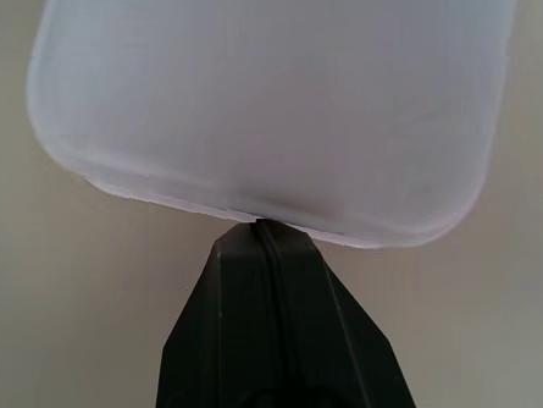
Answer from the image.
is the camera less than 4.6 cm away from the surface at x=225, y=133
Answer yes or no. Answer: no
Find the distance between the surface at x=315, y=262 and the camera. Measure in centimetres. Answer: 7.3 cm
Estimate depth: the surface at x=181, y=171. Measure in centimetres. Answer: 8.6 cm
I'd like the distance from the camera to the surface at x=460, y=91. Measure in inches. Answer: 3.7 in
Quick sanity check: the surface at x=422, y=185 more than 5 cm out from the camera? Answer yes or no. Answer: yes
